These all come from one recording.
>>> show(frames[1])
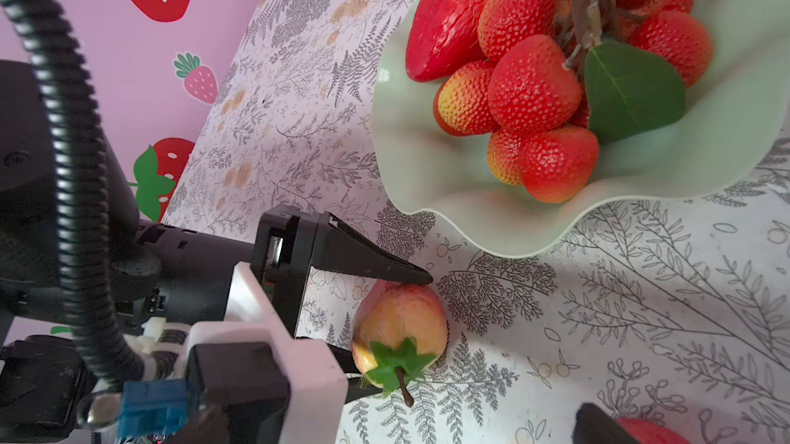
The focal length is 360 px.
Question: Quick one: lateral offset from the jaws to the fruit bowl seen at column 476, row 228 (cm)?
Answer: That's 3.8 cm to the right.

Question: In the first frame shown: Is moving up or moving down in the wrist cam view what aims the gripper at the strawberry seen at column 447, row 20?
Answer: Up, in the image.

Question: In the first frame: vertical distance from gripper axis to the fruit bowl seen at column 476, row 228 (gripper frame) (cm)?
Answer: Looks like 0.9 cm up.

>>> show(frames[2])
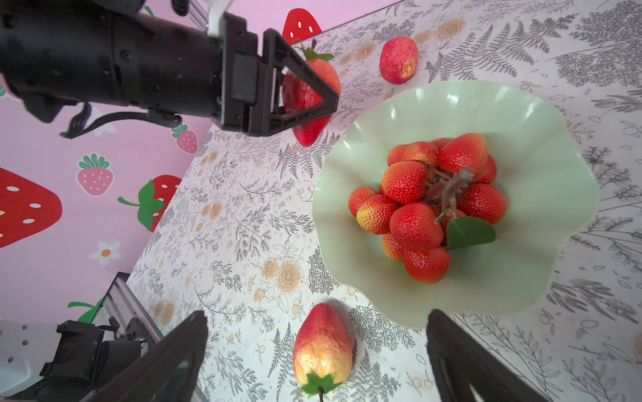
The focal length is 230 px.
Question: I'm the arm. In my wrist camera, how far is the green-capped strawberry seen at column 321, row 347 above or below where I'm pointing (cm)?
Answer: 12.4 cm down in the tool frame.

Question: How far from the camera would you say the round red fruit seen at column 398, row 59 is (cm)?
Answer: Maybe 32.0 cm.

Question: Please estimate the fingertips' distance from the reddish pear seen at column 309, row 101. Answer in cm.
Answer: Around 14.5 cm to the reddish pear seen at column 309, row 101.

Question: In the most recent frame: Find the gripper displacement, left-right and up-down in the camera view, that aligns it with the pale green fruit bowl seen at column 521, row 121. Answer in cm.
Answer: Approximately 18.1 cm to the right and 5.3 cm up.

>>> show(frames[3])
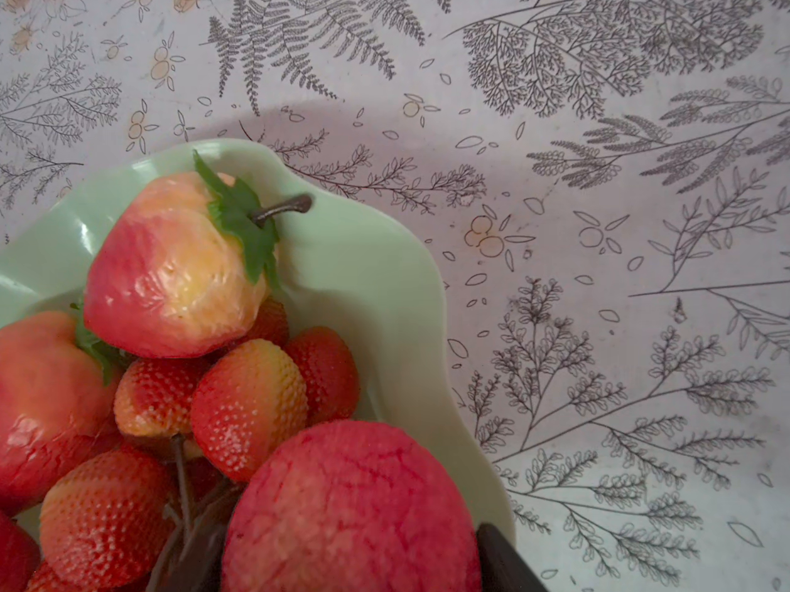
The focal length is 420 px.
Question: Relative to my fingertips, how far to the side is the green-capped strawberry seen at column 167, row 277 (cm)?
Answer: Best guess: 4.9 cm to the left.

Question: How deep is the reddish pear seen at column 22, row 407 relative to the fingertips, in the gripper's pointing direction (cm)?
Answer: That'd be 5.3 cm.

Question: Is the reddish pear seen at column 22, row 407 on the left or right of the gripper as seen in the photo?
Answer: Left for the reddish pear seen at column 22, row 407.

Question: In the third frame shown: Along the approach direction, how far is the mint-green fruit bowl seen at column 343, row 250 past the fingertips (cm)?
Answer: 7.1 cm more.

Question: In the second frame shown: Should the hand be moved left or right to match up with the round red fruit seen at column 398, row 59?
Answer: Going by the photo, right.

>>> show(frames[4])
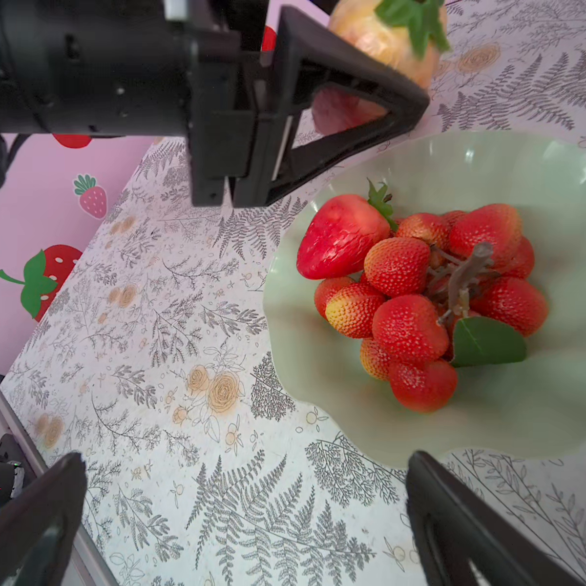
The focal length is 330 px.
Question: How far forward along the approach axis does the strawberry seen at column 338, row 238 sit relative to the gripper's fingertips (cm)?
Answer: 17.6 cm in the pointing direction.

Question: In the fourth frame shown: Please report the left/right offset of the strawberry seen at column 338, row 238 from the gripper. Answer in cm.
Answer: About 7.3 cm to the right.

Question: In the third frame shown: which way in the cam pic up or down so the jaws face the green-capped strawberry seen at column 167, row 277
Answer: Move up in the image.

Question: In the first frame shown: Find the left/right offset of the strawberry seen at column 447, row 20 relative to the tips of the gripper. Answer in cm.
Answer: 3.1 cm to the right or so.

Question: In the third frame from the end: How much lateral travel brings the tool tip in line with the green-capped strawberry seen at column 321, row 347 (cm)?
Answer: 0.5 cm to the right, more or less.

